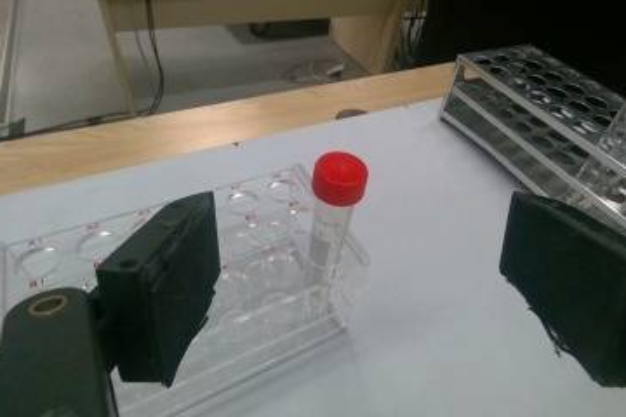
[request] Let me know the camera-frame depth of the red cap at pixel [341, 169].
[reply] Roughly 144 millimetres from the viewpoint.
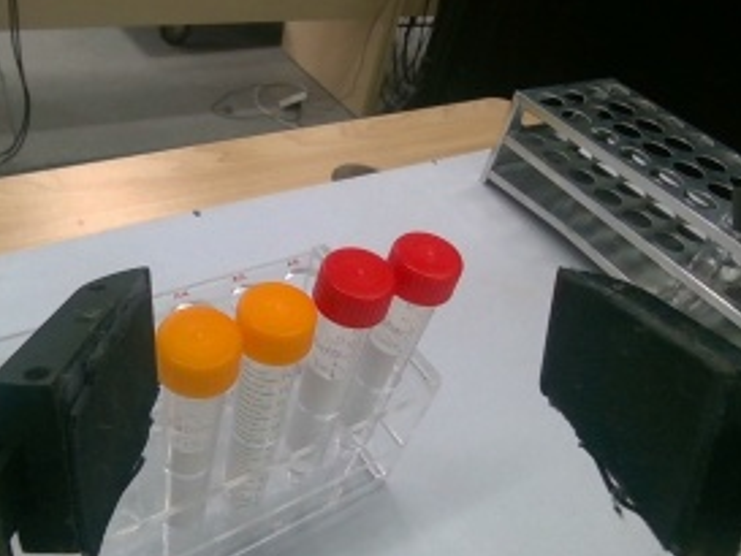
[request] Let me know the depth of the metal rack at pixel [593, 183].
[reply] Roughly 389 millimetres from the viewpoint.
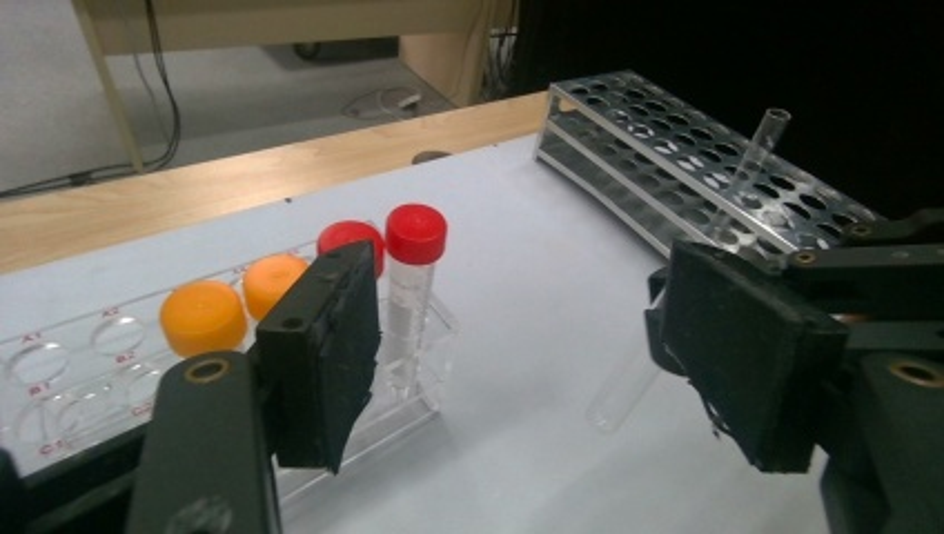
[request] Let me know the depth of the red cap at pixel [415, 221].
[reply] Roughly 164 millimetres from the viewpoint.
